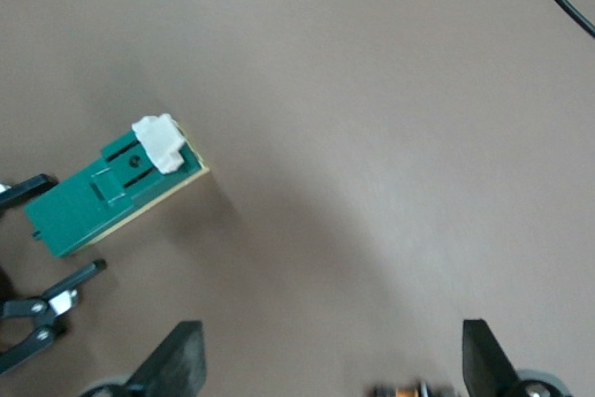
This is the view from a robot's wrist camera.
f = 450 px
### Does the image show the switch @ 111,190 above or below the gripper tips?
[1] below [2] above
[2]

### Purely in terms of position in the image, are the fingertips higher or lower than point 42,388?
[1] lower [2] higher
[2]

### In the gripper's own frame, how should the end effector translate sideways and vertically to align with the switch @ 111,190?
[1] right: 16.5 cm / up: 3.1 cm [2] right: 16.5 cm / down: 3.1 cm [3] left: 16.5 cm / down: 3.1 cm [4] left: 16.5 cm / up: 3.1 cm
[4]

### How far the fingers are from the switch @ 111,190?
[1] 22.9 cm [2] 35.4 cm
[1]

